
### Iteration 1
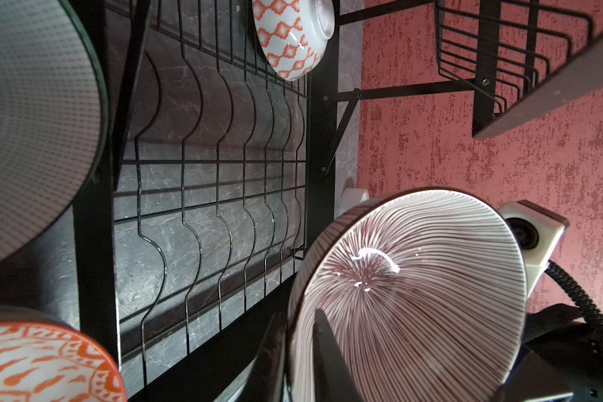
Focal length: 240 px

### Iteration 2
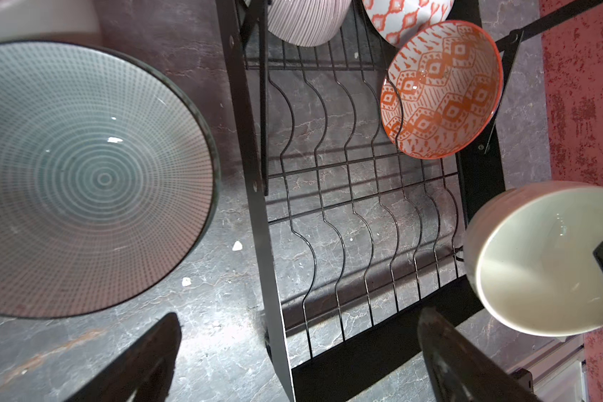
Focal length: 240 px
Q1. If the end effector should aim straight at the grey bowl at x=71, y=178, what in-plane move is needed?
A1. left by 131 millimetres, then up by 29 millimetres

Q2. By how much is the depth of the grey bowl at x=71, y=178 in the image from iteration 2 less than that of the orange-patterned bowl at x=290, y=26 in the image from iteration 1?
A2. 110 millimetres

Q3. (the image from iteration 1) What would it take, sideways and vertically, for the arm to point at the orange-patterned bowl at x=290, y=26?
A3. left by 6 millimetres, then up by 115 millimetres

